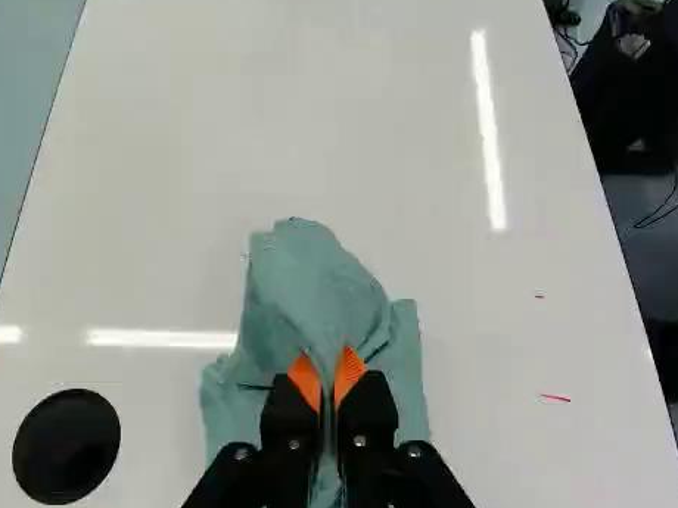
far object the point at (x=254, y=358) vs the point at (x=465, y=432):
The point at (x=465, y=432)
closest to lens, the tabletop seen at (x=180, y=109) or the point at (x=179, y=420):
The point at (x=179, y=420)
